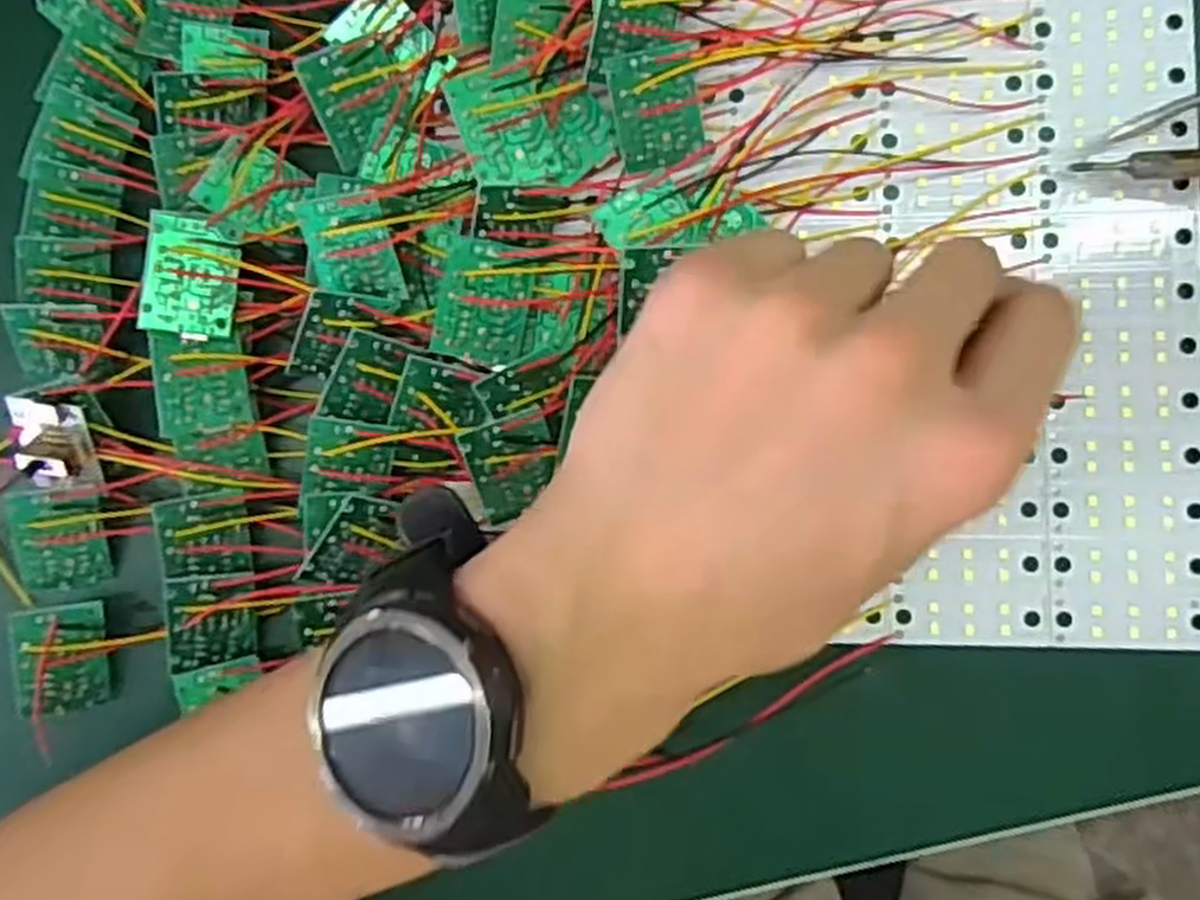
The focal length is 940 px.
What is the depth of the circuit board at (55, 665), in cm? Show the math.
Opposite edges: (54, 605), (68, 714)
Real size ≈ 3.4 cm
Apparent size = sqrt((68 - 54)^2 + (714 - 605)^2) = 110 px
Distance from the camera = focal length * real size / apparent size = 940 * 3.4 / 110 = 29.1 cm
